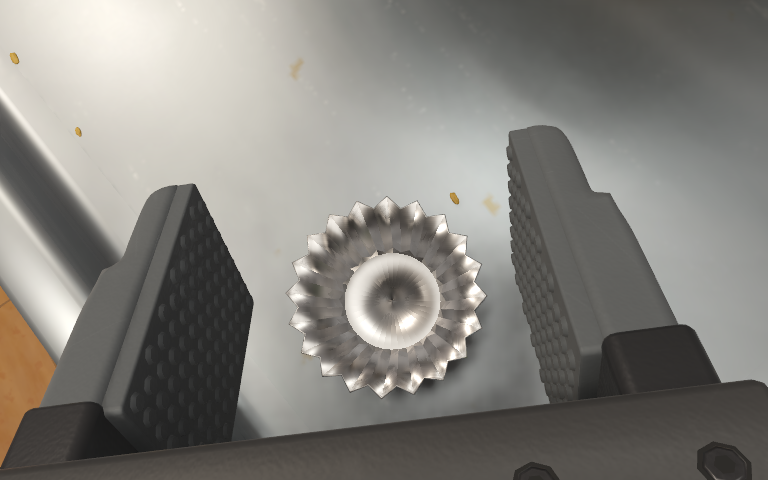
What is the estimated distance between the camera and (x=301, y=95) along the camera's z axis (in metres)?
0.185

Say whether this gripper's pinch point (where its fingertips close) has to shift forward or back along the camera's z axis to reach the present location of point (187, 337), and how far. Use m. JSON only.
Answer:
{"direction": "back", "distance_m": 0.025}

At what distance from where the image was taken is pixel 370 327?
0.168 m

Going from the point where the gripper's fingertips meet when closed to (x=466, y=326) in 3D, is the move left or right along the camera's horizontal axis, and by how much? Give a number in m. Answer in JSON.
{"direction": "right", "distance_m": 0.025}

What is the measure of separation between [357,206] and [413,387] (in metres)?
0.048

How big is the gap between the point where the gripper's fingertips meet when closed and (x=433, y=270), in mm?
42

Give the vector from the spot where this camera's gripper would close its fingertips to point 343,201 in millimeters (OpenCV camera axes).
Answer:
(-8, -8, 45)

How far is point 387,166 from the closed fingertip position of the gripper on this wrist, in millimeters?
50

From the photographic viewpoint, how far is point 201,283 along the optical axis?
11.7cm

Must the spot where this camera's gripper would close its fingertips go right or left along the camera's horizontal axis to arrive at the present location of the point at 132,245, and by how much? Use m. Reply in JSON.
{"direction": "left", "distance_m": 0.042}

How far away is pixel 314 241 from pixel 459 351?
4.7cm

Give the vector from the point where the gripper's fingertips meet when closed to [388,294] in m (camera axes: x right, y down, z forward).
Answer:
(0.005, 0.018, 0.037)

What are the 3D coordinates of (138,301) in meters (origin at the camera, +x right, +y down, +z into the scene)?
(-0.040, 0.010, 0.099)

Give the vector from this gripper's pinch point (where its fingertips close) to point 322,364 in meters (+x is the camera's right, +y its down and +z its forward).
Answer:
(-0.011, 0.034, 0.019)

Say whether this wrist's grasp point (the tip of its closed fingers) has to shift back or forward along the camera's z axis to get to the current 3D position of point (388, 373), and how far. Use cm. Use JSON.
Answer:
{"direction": "forward", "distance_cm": 2.5}

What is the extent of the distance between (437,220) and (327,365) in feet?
0.151

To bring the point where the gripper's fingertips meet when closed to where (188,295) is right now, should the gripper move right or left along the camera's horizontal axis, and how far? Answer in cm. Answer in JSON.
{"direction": "left", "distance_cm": 3.1}

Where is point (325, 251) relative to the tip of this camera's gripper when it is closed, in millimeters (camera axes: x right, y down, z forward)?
(-12, 6, 31)

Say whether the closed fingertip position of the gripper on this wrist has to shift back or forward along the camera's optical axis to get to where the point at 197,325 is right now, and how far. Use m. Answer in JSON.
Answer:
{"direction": "back", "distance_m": 0.019}

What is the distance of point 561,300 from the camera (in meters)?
0.086
